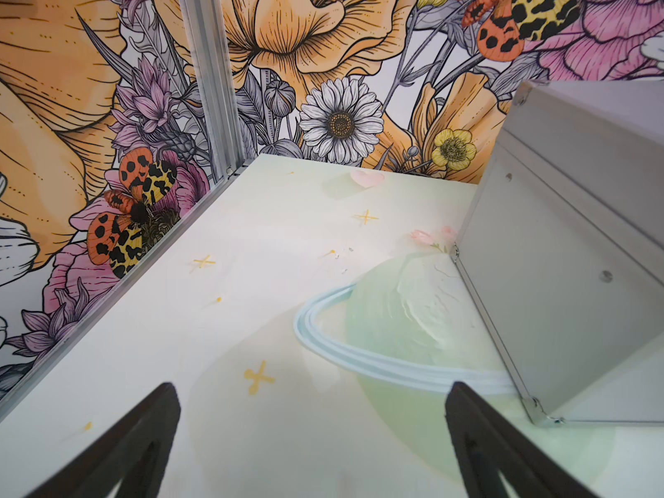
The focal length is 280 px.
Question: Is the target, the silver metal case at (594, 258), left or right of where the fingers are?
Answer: right

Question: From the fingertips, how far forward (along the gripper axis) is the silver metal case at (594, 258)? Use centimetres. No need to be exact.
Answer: 7

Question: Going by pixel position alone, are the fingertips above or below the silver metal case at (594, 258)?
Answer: below

